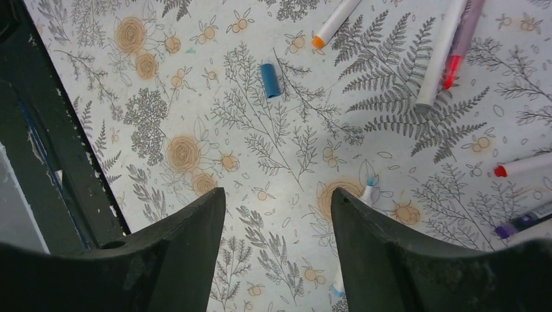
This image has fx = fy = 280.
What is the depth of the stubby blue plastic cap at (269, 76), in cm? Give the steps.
Physical size ≈ 3.2 cm
Edges: (266, 64), (274, 97)
Size in the image = √((274 − 266)² + (97 − 64)²) = 34 px
Distance from the camera = focal length × physical size ÷ size in the image = 280 × 3.2 ÷ 34 = 26.4 cm
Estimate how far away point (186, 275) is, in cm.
8.9
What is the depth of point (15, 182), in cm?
36.7
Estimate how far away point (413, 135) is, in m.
0.239
